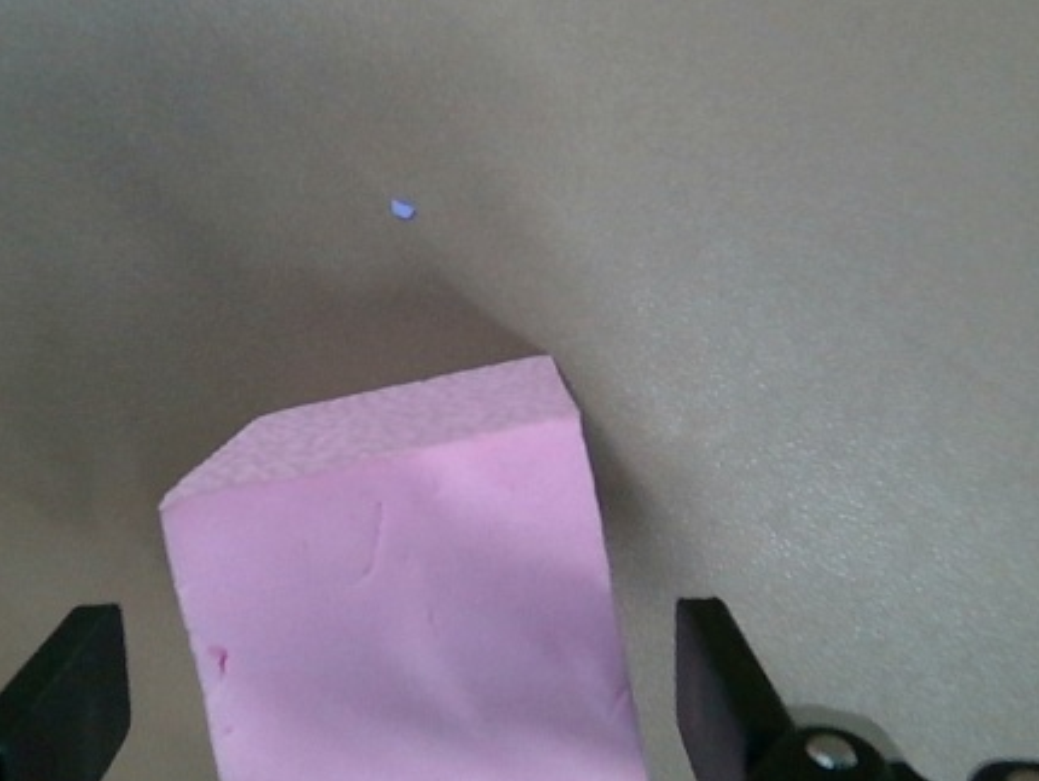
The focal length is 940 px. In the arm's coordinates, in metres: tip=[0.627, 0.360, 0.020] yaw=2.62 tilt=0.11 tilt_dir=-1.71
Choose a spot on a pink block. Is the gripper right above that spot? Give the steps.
Pink block: at (392, 571)
Where the gripper would land: (403, 612)
Gap right in the image ≈ 0.003 m
Gap up in the image ≈ 0.019 m
Image right, in the arm's axes = (cos(yaw), sin(yaw)) = (cos(2.62), sin(2.62)) = (-0.867, 0.498)
Image up, in the arm's axes = (-sin(yaw), cos(yaw)) = (-0.498, -0.867)
Move = gap right × image right + gap up × image up = 0.003 × (-0.867, 0.498) + 0.019 × (-0.498, -0.867) = (-0.012, -0.015) m
Goal = tip + move = (0.627, 0.360) + (-0.012, -0.015) = (0.615, 0.345) m
Distance to move = √((-0.012)² + (-0.015)²) = 0.019 m
Lined up (within 0.02 m)? 0.019 < 0.02, so yes
